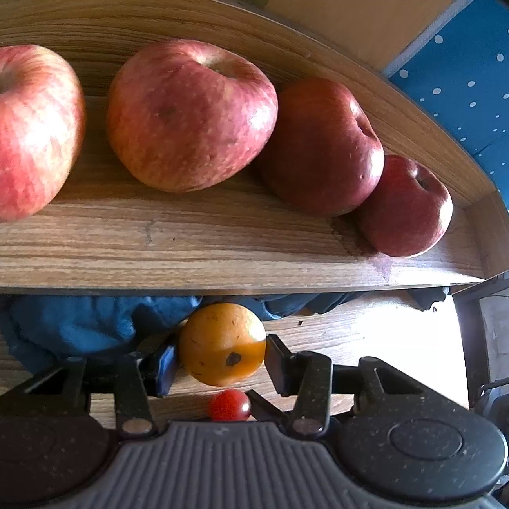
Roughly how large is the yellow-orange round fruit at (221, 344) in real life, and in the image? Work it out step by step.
Real size ≈ 4.1 cm
Edge pixels: (178, 344), (265, 344)
Size in pixels = 265 − 178 = 87 px
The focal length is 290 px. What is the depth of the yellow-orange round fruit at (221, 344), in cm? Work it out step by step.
Distance from the camera = focal length × real size / size in pixels = 290 × 4.1 / 87 = 13.7 cm
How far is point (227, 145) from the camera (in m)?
0.087
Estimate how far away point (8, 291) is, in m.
0.088
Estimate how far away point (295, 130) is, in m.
0.109
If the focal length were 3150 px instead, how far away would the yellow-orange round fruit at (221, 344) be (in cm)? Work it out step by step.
Distance from the camera = focal length × real size / size in pixels = 3150 × 4.1 / 87 = 148.4 cm
